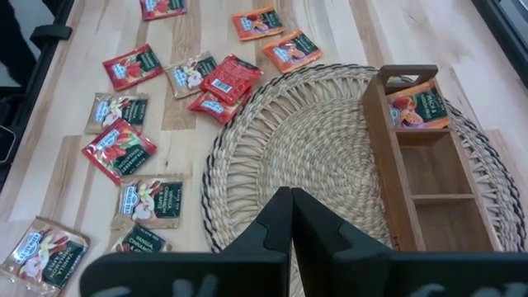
From the camera's view, does putting your hand on the left side of the red tea sachet at column 134, row 67 and pushing move the red tea sachet at column 134, row 67 toward the orange peach tea sachet at column 292, row 52? yes
To get the wooden tray at column 435, row 211 out of the picture by the longest sideways route, do I slide it left or right? left
